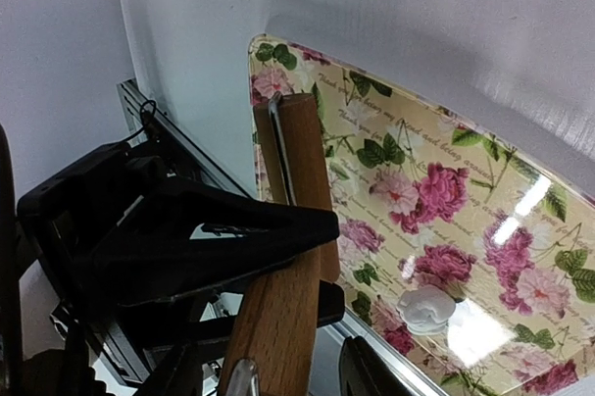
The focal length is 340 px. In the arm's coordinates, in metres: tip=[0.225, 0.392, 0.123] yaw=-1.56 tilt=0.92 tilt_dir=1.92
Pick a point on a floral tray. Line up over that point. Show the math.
Floral tray: pixel (441, 205)
Going straight down, the gripper lands at: (468, 178)
Error right in the image ≈ -0.008 m
Error up in the image ≈ -0.025 m
Image right, in the arm's axes = (cos(yaw), sin(yaw)) = (cos(-1.56), sin(-1.56)) = (0.011, -1.000)
Image up, in the arm's axes = (-sin(yaw), cos(yaw)) = (1.000, 0.011)
Move = error right * image right + error up * image up = -0.008 * (0.011, -1.000) + (-0.025) * (1.000, 0.011) = (-0.025, 0.008) m
Goal = tip + move = (0.225, 0.392) + (-0.025, 0.008) = (0.200, 0.400) m
Distance to move = sqrt((-0.025)^2 + 0.008^2) = 0.026 m
Lined up to begin with (within 0.02 m)? 0.026 >= 0.02, so no
